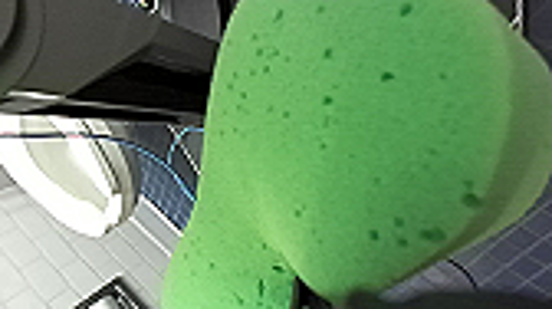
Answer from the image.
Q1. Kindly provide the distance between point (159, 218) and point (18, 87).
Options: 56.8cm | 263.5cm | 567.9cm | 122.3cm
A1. 122.3cm

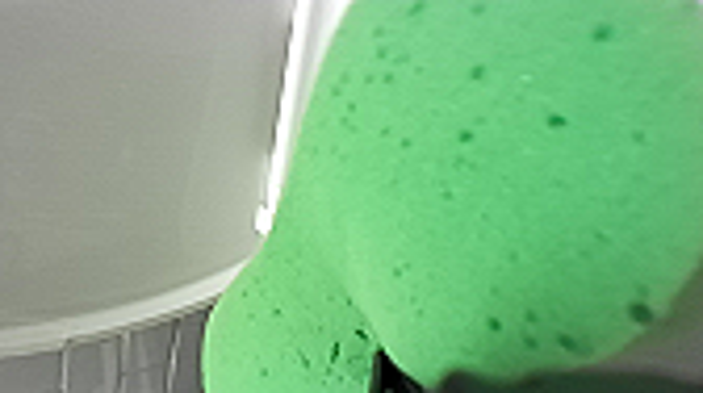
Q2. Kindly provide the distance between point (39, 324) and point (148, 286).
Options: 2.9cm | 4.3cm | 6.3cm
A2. 6.3cm

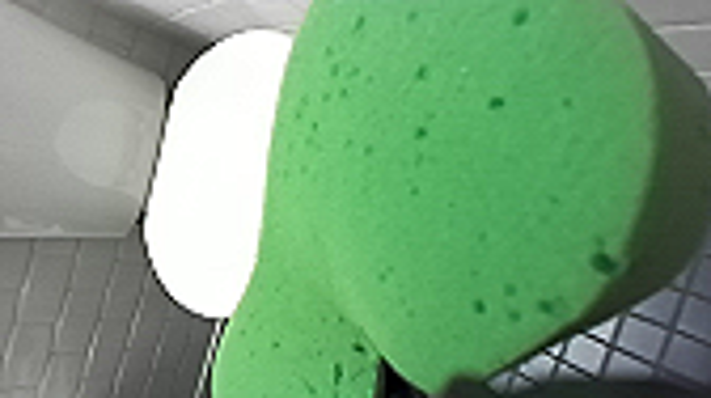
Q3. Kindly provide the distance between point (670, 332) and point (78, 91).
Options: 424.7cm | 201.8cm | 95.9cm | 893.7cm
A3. 95.9cm

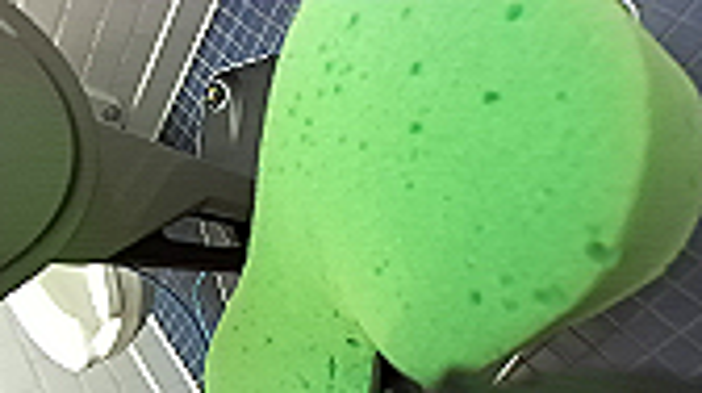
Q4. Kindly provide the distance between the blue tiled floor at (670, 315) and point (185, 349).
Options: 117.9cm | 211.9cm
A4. 117.9cm

